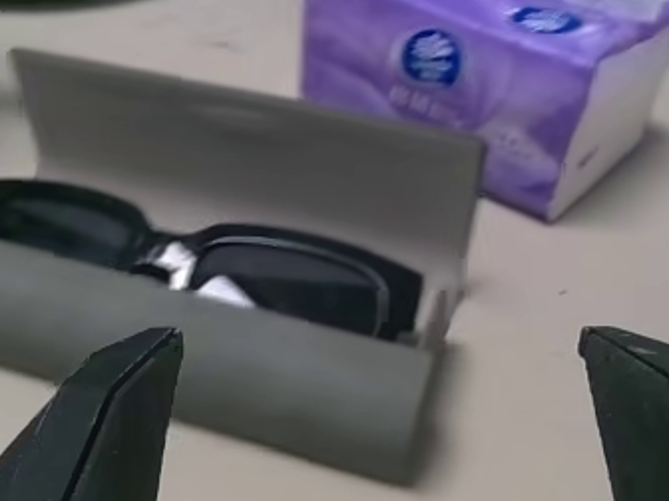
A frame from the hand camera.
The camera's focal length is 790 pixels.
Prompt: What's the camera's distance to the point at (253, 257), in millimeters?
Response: 213 mm

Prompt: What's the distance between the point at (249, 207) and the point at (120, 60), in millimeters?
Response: 162 mm

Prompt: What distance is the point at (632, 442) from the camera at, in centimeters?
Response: 10.6 cm

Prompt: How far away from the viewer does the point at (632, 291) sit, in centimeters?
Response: 25.9 cm

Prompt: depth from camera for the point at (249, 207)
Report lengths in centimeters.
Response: 25.9 cm

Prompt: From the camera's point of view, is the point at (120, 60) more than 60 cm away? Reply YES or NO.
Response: NO

